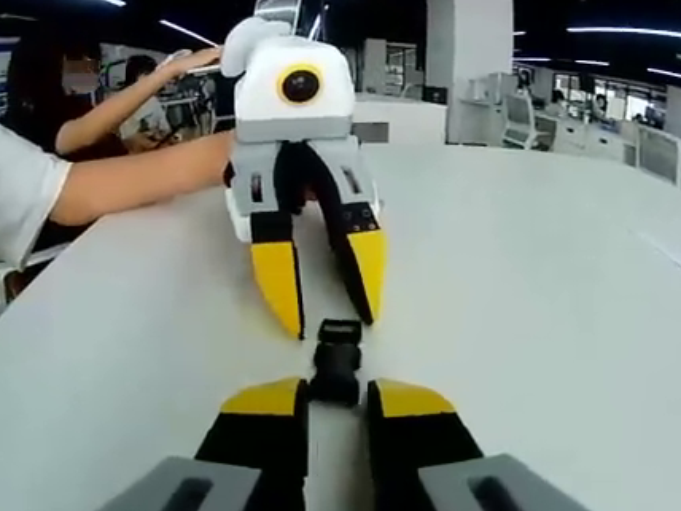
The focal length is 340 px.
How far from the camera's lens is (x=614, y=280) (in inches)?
7.39

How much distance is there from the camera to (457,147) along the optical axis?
2.011 feet

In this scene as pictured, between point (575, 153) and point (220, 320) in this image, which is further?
point (575, 153)

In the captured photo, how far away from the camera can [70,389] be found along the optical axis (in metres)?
0.112

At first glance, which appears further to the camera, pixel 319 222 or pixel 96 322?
pixel 319 222

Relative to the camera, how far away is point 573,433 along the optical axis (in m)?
0.097

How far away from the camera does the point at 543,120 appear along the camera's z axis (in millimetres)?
2666

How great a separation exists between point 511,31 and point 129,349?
18.563ft

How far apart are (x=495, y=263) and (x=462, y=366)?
105mm

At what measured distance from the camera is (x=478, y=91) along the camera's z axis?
3850mm

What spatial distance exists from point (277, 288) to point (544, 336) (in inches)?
5.49

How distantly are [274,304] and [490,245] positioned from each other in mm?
174

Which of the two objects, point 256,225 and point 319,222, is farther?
point 319,222

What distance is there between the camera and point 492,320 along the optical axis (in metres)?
0.165

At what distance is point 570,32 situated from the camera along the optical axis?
377.2cm

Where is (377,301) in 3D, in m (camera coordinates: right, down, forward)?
(0.018, 0.023, 0.162)

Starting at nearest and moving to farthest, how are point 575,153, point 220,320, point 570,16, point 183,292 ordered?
1. point 220,320
2. point 183,292
3. point 575,153
4. point 570,16

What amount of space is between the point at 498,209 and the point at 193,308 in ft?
0.950

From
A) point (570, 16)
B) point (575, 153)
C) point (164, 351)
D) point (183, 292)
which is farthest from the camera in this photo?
point (570, 16)

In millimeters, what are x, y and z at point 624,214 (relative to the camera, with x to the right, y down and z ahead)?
(361, -46, 310)

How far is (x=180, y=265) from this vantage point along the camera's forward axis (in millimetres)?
217

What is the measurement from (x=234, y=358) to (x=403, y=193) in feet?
0.860

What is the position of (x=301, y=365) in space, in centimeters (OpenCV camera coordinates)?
(-1.7, 4.9, 14.2)
